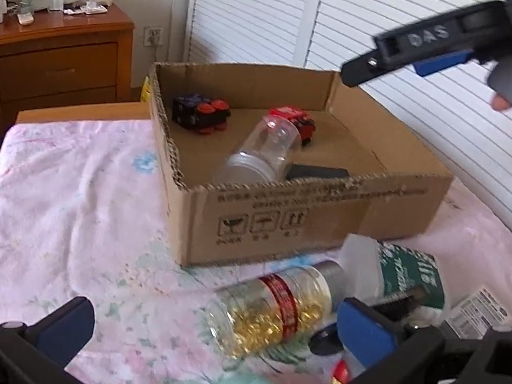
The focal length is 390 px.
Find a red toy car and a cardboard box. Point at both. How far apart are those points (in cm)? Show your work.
Red toy car: pixel (199, 113), depth ≈ 39.9 cm
Cardboard box: pixel (391, 195), depth ≈ 29.1 cm
Difference across the image ≈ 18.4 cm
Depth difference = 39.9 − 29.1 = 10.8 cm
Distance = √(difference across the image² + depth difference²) = √(18.4² + 10.8²) = 21.3 cm
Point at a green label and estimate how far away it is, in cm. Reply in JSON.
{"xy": [406, 267], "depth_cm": 25.9}
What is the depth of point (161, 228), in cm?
32.0
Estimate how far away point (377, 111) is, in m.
0.405
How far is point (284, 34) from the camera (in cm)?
93.0
